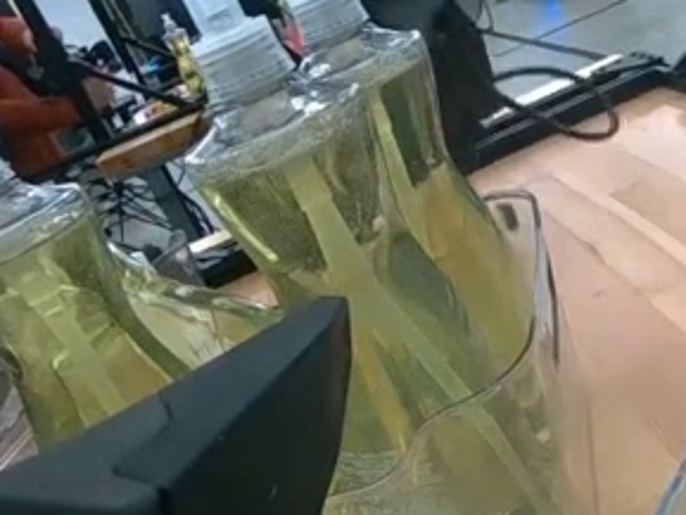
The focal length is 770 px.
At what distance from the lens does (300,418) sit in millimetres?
88

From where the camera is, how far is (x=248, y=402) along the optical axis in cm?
7.7

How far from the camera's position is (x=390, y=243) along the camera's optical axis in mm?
256

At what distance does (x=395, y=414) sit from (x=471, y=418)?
32 millimetres

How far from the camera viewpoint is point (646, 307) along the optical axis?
38.4 centimetres

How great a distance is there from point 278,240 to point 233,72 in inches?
2.08

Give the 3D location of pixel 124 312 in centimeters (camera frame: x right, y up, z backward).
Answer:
(-7.3, -1.8, -28.9)

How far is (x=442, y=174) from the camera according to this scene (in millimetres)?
277

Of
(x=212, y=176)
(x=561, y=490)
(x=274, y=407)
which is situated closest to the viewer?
(x=274, y=407)

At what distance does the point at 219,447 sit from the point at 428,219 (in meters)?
0.204

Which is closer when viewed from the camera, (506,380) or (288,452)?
(288,452)

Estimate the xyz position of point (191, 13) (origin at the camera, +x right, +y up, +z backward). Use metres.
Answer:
(-0.045, 0.075, -0.246)

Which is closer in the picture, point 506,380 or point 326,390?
point 326,390

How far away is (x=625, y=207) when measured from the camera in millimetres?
483

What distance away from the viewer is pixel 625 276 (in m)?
0.417

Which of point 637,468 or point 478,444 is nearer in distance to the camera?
point 478,444

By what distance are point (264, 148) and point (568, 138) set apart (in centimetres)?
45.9

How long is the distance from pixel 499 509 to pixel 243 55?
0.556 ft

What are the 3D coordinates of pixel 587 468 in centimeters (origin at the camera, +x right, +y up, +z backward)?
(10.1, -8.8, -31.3)

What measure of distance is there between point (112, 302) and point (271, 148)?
9.2 centimetres

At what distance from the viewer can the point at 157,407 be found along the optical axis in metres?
0.078

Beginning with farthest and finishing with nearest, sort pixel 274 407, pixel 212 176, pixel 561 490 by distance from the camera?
pixel 561 490, pixel 212 176, pixel 274 407

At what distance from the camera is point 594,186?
527 millimetres
